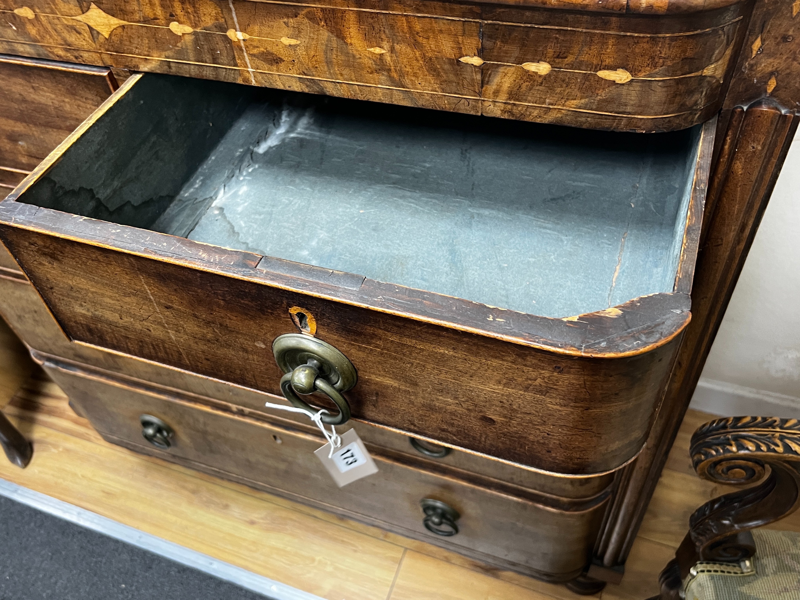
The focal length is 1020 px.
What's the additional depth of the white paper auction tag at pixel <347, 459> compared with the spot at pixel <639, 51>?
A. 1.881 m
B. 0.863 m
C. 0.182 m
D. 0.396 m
C

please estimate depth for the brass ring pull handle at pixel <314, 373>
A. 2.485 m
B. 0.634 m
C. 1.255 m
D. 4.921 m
B

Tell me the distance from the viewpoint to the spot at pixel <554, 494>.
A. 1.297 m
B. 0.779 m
B

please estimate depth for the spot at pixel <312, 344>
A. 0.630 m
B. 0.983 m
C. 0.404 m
A

